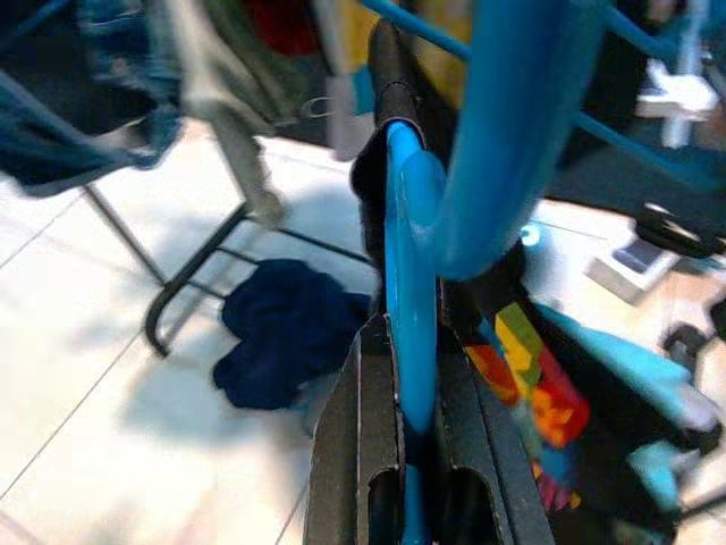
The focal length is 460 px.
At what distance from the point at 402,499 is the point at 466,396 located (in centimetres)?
1.8

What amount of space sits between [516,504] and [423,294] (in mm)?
31

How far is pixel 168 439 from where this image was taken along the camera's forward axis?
0.850 meters

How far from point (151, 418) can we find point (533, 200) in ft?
3.193

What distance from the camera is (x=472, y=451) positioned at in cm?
6.6

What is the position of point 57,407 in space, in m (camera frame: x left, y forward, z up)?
(0.596, 0.885, -0.277)

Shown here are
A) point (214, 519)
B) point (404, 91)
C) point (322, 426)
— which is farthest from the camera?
point (214, 519)

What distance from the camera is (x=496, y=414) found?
0.228 ft

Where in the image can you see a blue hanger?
(414, 273)

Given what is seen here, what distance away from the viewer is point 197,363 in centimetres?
94.0

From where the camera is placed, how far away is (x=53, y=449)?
2.765 feet

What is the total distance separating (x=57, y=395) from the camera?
89.7cm

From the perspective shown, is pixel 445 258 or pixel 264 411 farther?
pixel 264 411

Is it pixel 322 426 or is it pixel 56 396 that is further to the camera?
pixel 56 396

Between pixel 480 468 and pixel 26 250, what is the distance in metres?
1.357

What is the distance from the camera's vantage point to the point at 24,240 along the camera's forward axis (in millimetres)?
1141

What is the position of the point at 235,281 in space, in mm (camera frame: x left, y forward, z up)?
(295, 1057, -36)

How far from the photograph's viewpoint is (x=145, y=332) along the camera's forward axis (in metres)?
0.945
